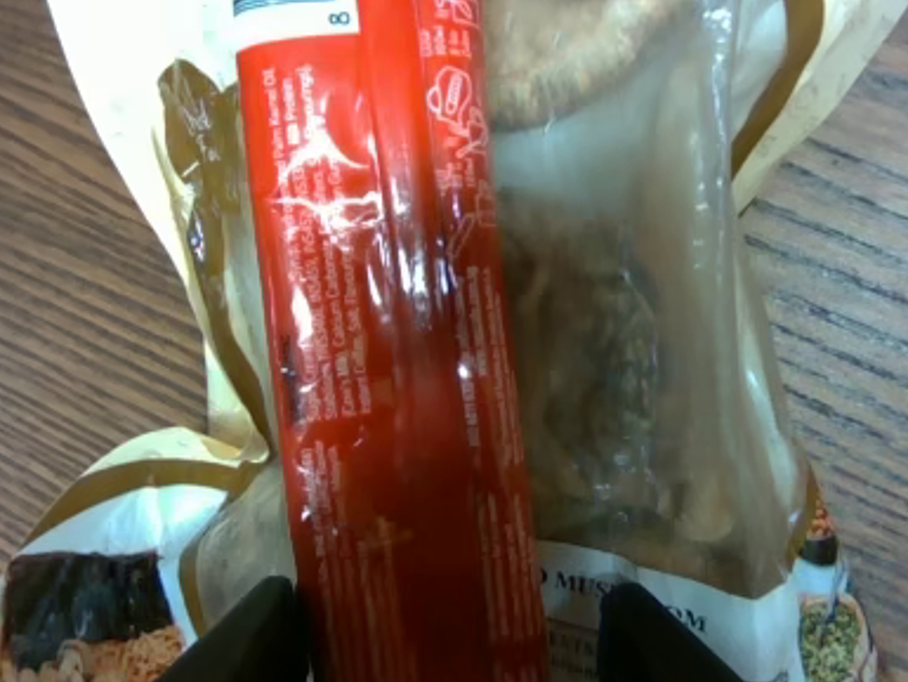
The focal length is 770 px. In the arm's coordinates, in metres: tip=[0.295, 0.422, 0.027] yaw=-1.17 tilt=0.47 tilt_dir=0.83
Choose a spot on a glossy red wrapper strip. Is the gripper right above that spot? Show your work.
Glossy red wrapper strip: at (364, 126)
Going straight down, the gripper lands at: (458, 619)
Offset right in the picture ≈ -0.009 m
Offset up in the picture ≈ 0.059 m
Picture right, in the arm's axes = (cos(yaw), sin(yaw)) = (cos(-1.17), sin(-1.17)) = (0.390, -0.921)
Picture up, in the arm's axes = (-sin(yaw), cos(yaw)) = (0.921, 0.390)
Move = offset right · picture right + offset up · picture up = -0.009 · (0.390, -0.921) + 0.059 · (0.921, 0.390) = (0.051, 0.031) m
New position = tip + move = (0.295, 0.422) + (0.051, 0.031) = (0.346, 0.453) m
Distance to move = √(0.051² + 0.031²) = 0.060 m
Lined up (within 0.02 m)? 0.060 ≥ 0.02, so no
